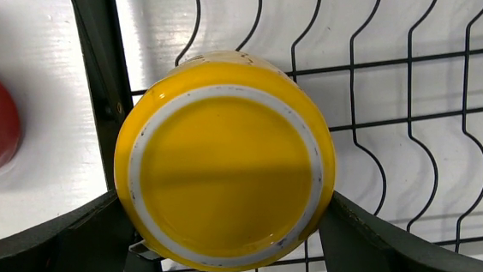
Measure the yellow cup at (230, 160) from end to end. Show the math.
Physical size ≈ 7.7 cm
Opposite edges: (135, 225), (314, 105)
Size in the image = sqrt((314 - 135)^2 + (225 - 105)^2) = 216 px
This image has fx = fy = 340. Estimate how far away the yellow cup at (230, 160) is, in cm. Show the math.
Distance from the camera = focal length * physical size / size in the image = 340 * 7.7 / 216 = 12.1 cm
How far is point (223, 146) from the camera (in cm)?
11.5
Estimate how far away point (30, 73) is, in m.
0.227
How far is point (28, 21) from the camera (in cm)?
21.9
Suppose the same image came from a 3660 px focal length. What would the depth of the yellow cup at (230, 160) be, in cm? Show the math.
Distance from the camera = focal length * physical size / size in the image = 3660 * 7.7 / 216 = 130.5 cm
